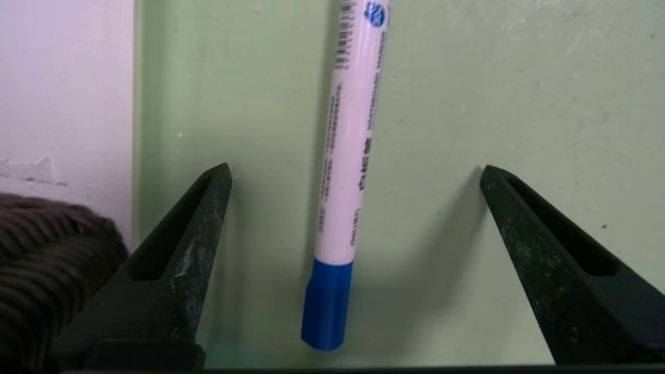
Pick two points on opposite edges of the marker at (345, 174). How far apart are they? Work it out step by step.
Physical span ~ 1.5 cm
Opposite edges: (323, 171), (366, 177)
Apparent span = sqrt((366 - 323)**2 + (177 - 171)**2) = 43 px
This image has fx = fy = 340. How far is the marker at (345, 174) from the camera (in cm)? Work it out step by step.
Distance = focal length * physical span / apparent span = 340 * 1.5 / 43 = 11.9 cm
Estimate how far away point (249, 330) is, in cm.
14.8
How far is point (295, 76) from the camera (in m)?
0.120
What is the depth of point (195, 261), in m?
0.085
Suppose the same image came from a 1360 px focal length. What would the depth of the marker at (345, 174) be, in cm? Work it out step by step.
Distance = focal length * physical span / apparent span = 1360 * 1.5 / 43 = 47.4 cm
